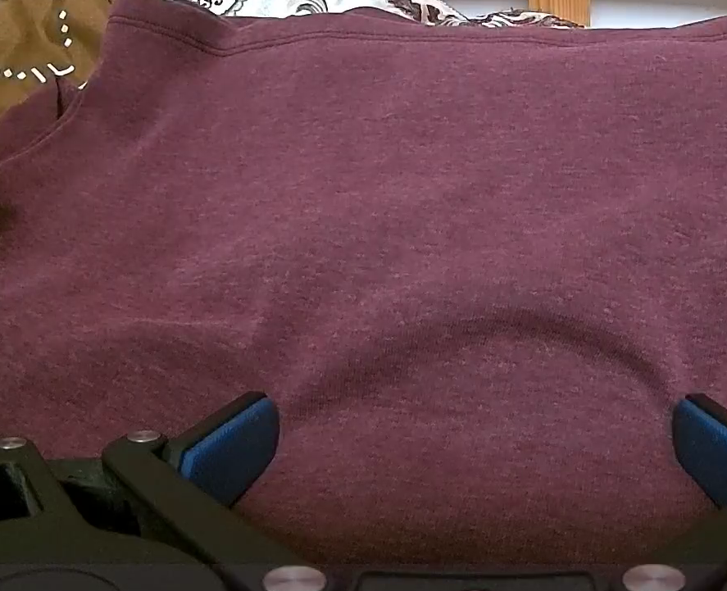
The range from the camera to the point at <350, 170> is 213 mm.
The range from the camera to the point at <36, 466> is 82 mm.
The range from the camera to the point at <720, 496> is 95 mm.
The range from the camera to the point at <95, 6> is 308 mm.
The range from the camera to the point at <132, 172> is 241 mm.
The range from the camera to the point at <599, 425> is 130 mm.
